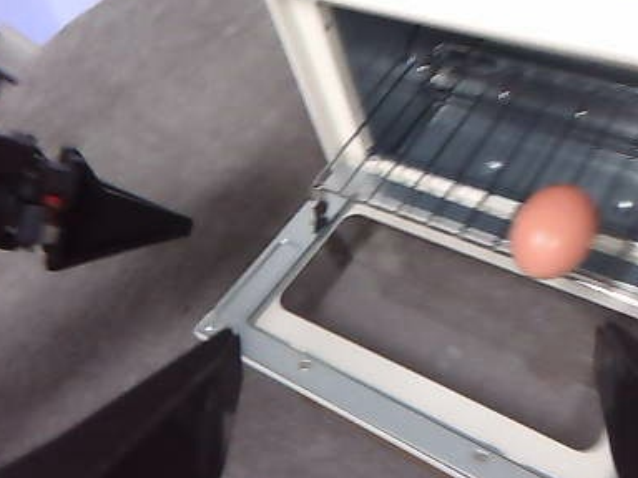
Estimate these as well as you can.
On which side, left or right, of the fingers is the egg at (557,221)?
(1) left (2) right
(2)
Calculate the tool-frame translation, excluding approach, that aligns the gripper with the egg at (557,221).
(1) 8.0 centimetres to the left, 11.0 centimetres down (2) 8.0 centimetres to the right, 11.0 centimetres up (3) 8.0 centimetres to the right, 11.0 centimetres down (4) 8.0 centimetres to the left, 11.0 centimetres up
(3)
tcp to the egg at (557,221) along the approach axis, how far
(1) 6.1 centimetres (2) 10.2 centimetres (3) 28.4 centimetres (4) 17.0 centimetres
(3)
